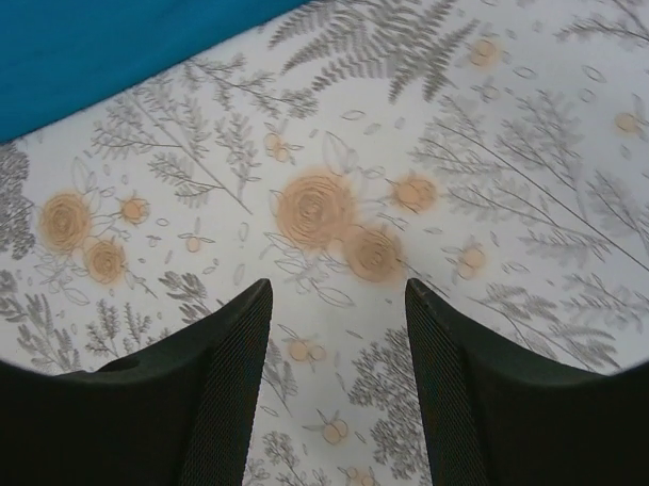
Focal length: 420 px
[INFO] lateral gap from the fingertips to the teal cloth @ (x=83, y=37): 17 cm to the left.
